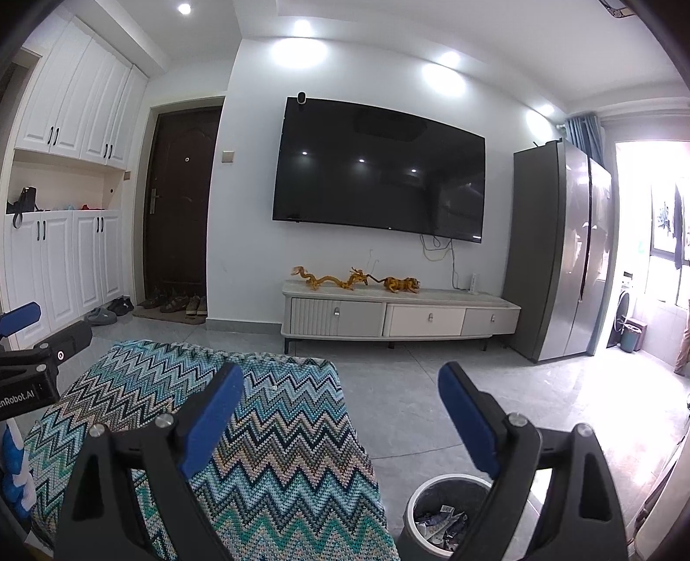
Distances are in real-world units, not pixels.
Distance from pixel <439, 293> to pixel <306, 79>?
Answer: Pixel <439, 293> lies at a distance from pixel <306, 79> of about 188.1 centimeters.
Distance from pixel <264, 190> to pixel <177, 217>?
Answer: Pixel <264, 190> lies at a distance from pixel <177, 217> of about 118.0 centimeters.
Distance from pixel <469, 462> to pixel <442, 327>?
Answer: Pixel <469, 462> lies at a distance from pixel <442, 327> of about 106.6 centimeters.
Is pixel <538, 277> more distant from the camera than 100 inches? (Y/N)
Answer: N
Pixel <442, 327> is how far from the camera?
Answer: Relative to the camera, pixel <442, 327> sits at a depth of 176.9 centimeters.
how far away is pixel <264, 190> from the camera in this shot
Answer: Pixel <264, 190> sits 168.2 centimeters from the camera.
